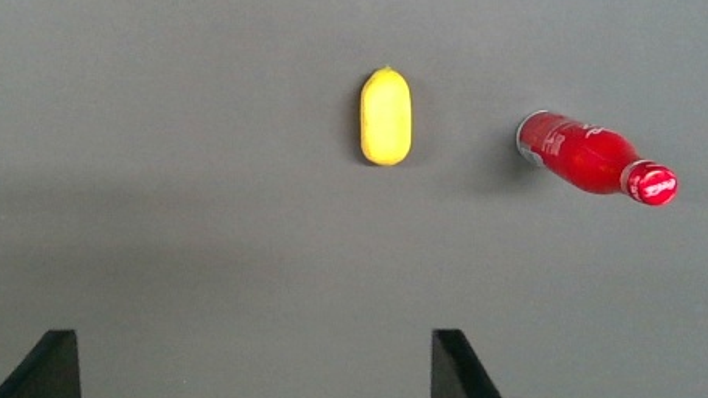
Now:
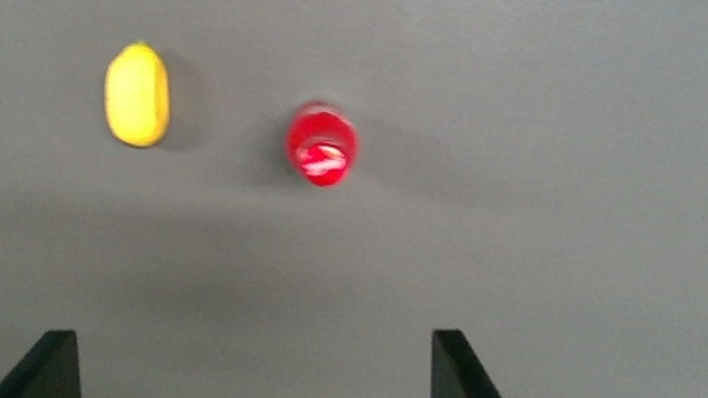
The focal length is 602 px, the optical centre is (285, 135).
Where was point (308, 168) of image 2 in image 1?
[645, 192]
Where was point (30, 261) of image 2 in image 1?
[268, 279]
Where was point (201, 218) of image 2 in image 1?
[432, 228]
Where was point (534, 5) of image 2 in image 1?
out of view
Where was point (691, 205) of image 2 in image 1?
out of view
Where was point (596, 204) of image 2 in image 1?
out of view
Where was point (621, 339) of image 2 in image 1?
out of view
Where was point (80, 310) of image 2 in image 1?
[315, 321]
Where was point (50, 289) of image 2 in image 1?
[287, 304]
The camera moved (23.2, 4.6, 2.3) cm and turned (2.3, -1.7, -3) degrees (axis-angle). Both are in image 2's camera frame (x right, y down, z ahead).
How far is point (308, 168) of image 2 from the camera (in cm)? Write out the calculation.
Match in image 1: (645, 192)
Lens distortion: small
Without the rotation = (645, 192) rotated by (-2.3, 1.7, 3) degrees = (667, 237)
Parallax in x = 667 − 308 = 359 px
Pixels from centre = 667 − 285 = 382 px
Depth = (focal length × move right − pixels from centre × move ahead) / parallax = (602 × 23.2 − 382 × 2.3) / 359 = (13966.4 − 878.6) / 359 = 13087.8 / 359 = 36.5 cm
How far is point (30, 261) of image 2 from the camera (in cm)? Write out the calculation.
Match in image 1: (268, 279)
Lens distortion: small
Without the rotation = (268, 279) rotated by (-2.3, 1.7, 3) degrees = (278, 304)
Parallax in x = 278 − 30 = 248 px
Pixels from centre = 278 − 285 = -7 px
Depth = (focal length × move right − pixels from centre × move ahead) / parallax = (602 × 23.2 − (-7) × 2.3) / 248 = (13966.4 − (-16.1)) / 248 = 13982.5 / 248 = 56.4 cm
